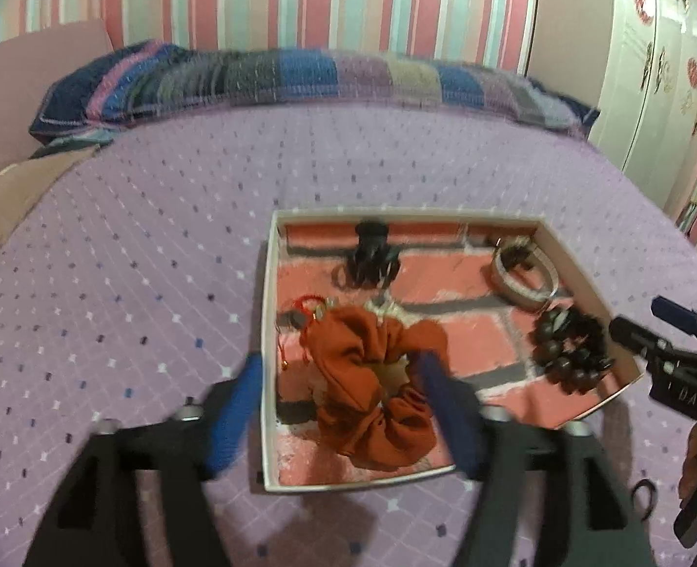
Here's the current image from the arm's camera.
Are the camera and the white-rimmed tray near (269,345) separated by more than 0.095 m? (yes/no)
yes
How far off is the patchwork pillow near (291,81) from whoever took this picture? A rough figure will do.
about 0.69 m
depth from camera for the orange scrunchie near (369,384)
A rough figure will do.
about 0.14 m
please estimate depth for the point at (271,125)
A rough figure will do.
about 0.58 m
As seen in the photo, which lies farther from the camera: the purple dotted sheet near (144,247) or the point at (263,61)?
the point at (263,61)
